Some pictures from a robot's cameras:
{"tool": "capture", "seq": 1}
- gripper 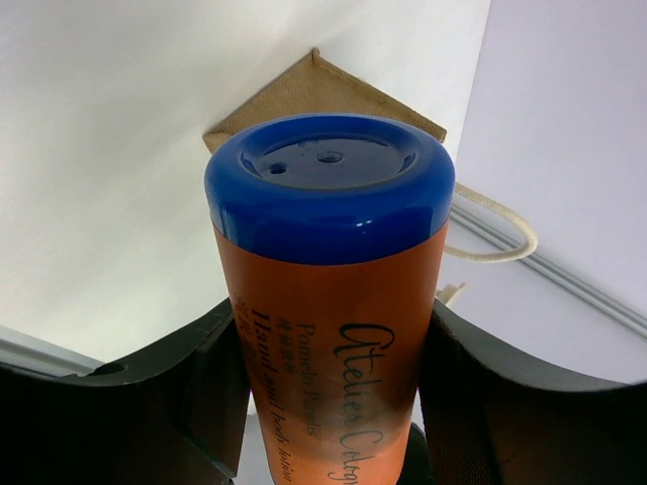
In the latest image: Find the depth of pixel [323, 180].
That's 3 in.
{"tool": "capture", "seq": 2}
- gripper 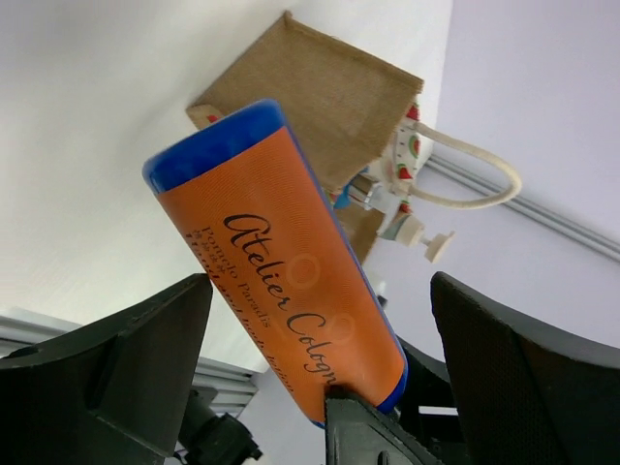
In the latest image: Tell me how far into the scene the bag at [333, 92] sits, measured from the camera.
Roughly 13 in.
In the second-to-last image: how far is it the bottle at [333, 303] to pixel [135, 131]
approx 10 in
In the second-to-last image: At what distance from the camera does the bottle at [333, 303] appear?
Close to 3 in.
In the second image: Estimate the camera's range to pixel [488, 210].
Estimated at 38 in.
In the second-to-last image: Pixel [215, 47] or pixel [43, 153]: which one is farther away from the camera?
Pixel [215, 47] is deeper.
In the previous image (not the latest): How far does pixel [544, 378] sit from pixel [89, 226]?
It comes to 13 in.
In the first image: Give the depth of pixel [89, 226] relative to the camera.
Somewhere near 12 in.
